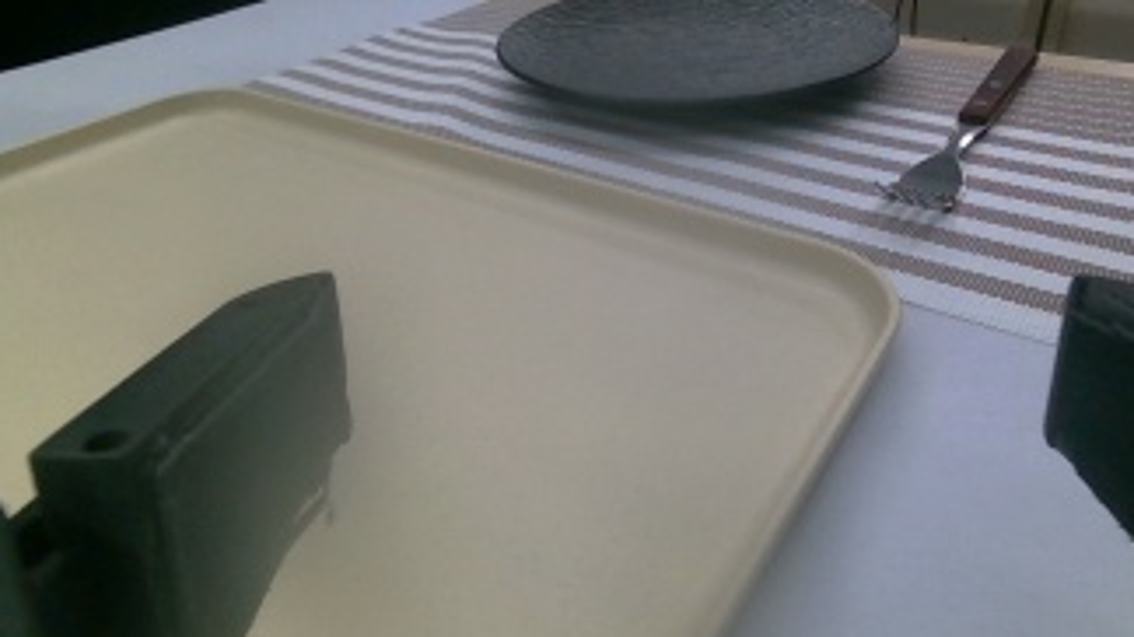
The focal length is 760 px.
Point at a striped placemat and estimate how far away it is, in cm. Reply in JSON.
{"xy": [1090, 117], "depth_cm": 33.5}
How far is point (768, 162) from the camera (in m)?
0.313
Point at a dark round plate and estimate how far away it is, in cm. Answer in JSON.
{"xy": [698, 43], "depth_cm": 42.6}
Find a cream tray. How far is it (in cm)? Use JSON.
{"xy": [796, 267], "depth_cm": 23.3}
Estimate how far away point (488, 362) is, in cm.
20.9
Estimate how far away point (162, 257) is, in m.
0.269
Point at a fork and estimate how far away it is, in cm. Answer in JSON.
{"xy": [957, 145], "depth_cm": 30.6}
